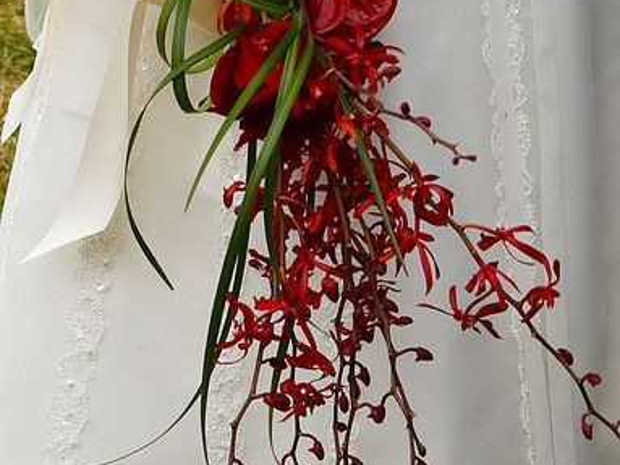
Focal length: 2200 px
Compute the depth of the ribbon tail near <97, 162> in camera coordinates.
157 cm
